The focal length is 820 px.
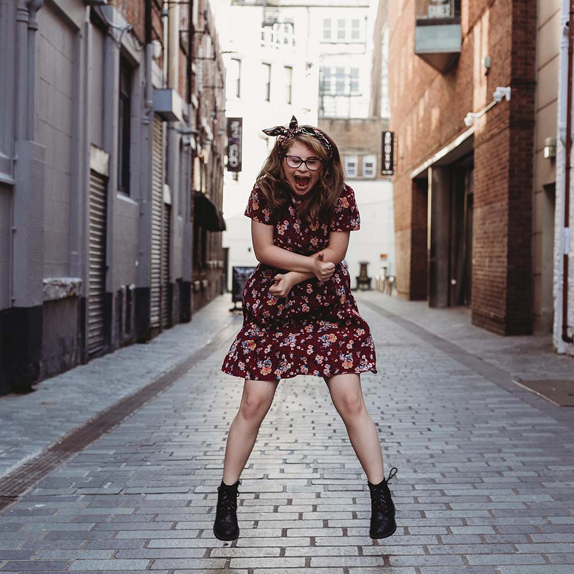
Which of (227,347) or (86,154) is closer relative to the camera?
(86,154)

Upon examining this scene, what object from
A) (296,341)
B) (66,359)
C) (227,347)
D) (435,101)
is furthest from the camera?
(435,101)

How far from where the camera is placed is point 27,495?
4195mm

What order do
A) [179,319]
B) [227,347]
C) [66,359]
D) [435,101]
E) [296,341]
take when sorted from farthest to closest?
[435,101] > [179,319] > [227,347] > [66,359] > [296,341]

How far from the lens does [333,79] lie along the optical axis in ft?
180

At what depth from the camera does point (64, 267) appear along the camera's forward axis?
9.32 m

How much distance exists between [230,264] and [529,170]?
30.7 meters

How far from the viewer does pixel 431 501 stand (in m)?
4.11

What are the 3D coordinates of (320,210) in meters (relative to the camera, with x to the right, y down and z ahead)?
(0.14, -0.32, 3.44)

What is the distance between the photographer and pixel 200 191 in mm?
22578

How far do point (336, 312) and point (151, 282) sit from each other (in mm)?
10532

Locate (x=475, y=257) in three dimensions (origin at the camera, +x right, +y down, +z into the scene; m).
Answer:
(3.76, -0.60, 16.34)

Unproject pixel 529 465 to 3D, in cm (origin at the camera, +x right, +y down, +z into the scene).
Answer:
(144, 106, 485)

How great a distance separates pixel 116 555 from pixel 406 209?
26420 millimetres

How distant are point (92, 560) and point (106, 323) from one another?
26.0 feet

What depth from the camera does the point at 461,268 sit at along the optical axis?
23281 mm

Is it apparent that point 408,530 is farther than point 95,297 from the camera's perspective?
No

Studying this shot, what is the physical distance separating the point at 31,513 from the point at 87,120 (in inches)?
265

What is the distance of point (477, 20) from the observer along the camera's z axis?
1636cm

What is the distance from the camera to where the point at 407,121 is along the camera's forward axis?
89.7 ft

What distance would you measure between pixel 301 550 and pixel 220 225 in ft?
65.3

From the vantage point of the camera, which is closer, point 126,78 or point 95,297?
point 95,297

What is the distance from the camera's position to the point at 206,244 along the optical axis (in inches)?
1007
